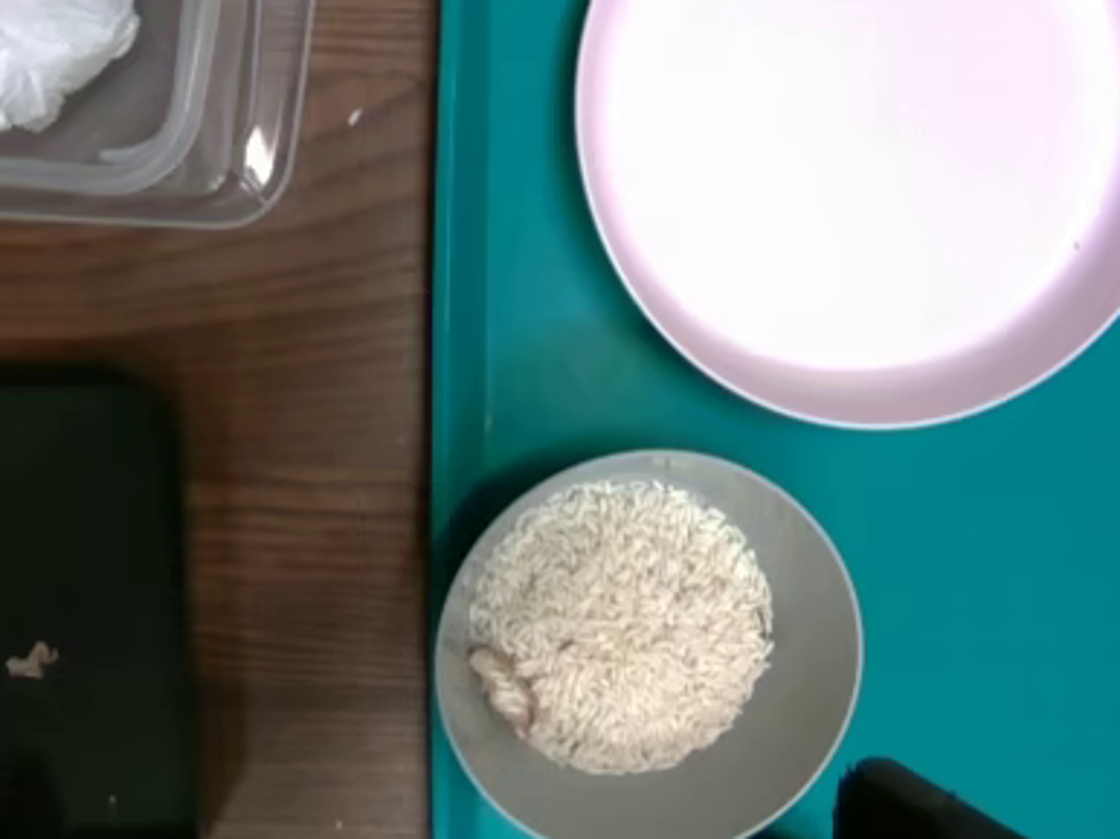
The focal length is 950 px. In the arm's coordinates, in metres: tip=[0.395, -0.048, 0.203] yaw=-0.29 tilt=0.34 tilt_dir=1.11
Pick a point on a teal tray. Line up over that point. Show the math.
Teal tray: pixel (1104, 541)
Spot straight below the gripper: (413, 492)
Gap right in the image ≈ 0.231 m
Gap up in the image ≈ -0.017 m
Image right, in the arm's axes = (cos(yaw), sin(yaw)) = (cos(-0.29), sin(-0.29)) = (0.958, -0.286)
Image up, in the arm's axes = (-sin(yaw), cos(yaw)) = (0.286, 0.958)
Move = gap right · image right + gap up · image up = 0.231 · (0.958, -0.286) + (-0.017) · (0.286, 0.958) = (0.216, -0.082) m
Target = tip + move = (0.395, -0.048) + (0.216, -0.082) = (0.611, -0.130) m
Distance to move = √(0.216² + (-0.082)²) = 0.231 m
Lined up before the move (within 0.02 m)? 0.231 ≥ 0.02, so no
